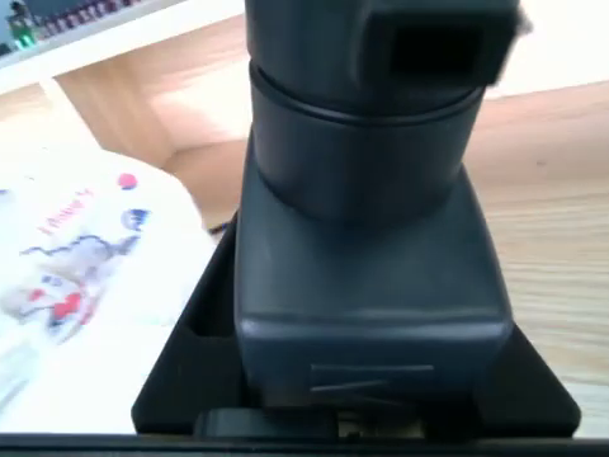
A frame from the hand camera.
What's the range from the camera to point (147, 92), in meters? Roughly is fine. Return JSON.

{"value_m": 0.52}

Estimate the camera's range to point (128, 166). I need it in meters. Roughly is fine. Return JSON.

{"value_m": 0.35}

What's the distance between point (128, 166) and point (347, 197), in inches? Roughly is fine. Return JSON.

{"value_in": 13}

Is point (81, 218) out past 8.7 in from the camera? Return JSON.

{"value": true}

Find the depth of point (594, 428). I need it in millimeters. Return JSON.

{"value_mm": 185}

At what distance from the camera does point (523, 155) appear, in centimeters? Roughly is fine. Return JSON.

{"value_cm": 34}

